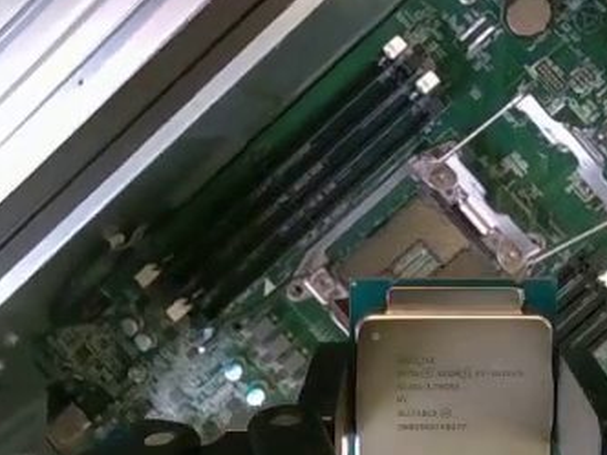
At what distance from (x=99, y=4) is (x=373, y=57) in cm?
14.2

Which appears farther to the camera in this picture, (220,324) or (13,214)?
(220,324)

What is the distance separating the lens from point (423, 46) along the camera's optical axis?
311 millimetres

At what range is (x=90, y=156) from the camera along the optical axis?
0.592ft

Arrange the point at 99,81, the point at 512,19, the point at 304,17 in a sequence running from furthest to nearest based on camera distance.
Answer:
1. the point at 99,81
2. the point at 512,19
3. the point at 304,17

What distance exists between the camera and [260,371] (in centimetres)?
34.1

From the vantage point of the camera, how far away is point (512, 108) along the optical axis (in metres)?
0.31

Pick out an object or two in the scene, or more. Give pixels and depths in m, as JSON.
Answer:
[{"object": "cpu cover", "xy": [536, 174], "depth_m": 0.310}]

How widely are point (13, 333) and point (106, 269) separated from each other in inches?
1.93

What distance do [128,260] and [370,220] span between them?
0.11 m

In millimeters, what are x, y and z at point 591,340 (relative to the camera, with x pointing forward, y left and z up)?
(312, -128, -51)

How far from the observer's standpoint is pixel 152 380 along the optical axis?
1.153 feet

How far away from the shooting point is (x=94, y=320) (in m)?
0.35

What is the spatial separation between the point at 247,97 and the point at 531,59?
0.13 metres

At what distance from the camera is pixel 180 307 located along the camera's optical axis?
326 mm

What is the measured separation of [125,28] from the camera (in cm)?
35.8

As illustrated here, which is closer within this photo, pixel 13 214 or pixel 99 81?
pixel 13 214

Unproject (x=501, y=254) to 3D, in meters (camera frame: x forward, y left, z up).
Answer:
(0.309, -0.087, -0.012)
